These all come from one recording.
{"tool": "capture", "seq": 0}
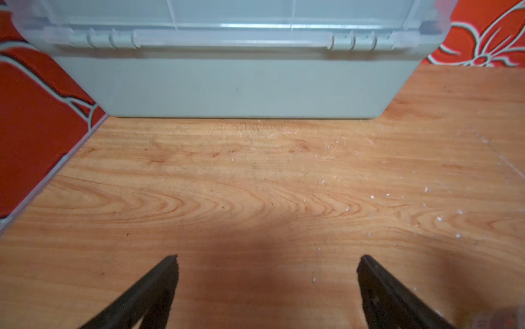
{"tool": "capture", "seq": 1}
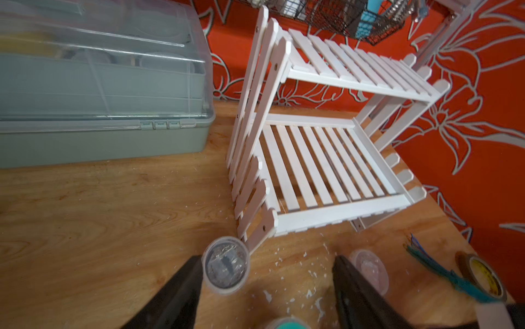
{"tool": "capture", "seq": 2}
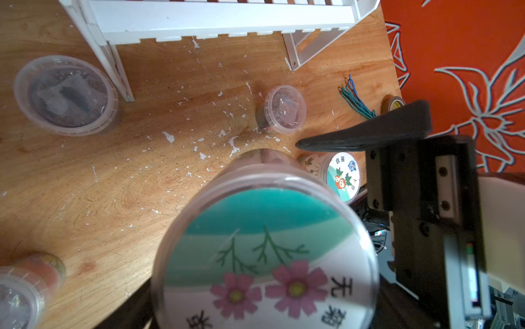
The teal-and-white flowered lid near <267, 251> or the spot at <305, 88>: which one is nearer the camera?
The teal-and-white flowered lid near <267, 251> is in front.

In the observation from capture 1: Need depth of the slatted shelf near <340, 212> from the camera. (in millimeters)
About 269 mm from the camera.

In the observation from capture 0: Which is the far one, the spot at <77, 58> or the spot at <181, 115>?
The spot at <181, 115>, by depth.

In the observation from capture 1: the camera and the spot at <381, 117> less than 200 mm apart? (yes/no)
No.

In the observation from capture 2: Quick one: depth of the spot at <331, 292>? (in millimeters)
The depth is 65 mm.

